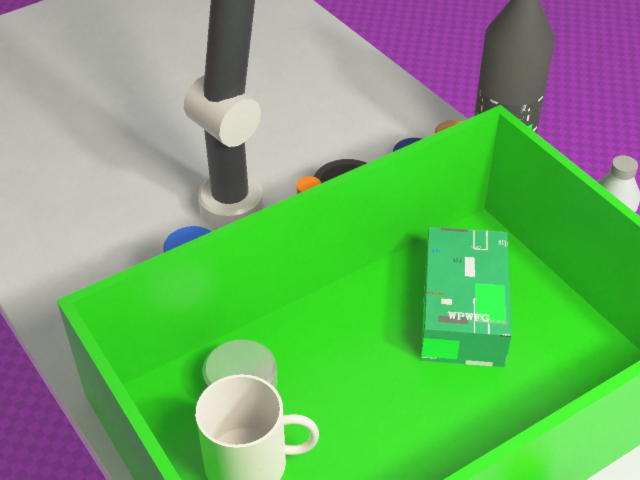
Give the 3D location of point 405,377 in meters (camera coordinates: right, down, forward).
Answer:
(0.101, 0.162, 1.165)

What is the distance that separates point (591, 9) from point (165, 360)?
211.0cm

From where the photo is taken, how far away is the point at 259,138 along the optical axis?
1477 millimetres

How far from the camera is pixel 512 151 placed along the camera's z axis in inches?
49.35

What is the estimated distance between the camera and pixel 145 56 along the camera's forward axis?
1.62 metres

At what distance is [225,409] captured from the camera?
107.8 centimetres

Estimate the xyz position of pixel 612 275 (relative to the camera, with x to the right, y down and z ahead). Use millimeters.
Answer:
(349, 42, 1179)

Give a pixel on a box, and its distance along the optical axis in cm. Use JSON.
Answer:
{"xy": [466, 297], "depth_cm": 117.1}

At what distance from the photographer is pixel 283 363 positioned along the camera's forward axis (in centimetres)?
118.1

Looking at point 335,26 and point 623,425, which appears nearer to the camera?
point 623,425

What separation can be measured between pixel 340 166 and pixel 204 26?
47.1cm

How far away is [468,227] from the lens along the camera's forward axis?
4.394 feet

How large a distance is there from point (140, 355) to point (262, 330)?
15.6 centimetres

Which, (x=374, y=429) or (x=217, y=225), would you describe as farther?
(x=217, y=225)

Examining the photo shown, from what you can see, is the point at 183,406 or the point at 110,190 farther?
the point at 110,190

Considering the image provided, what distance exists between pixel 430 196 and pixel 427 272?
121mm

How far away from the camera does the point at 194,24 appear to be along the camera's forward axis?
1690mm

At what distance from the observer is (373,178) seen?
3.884 feet
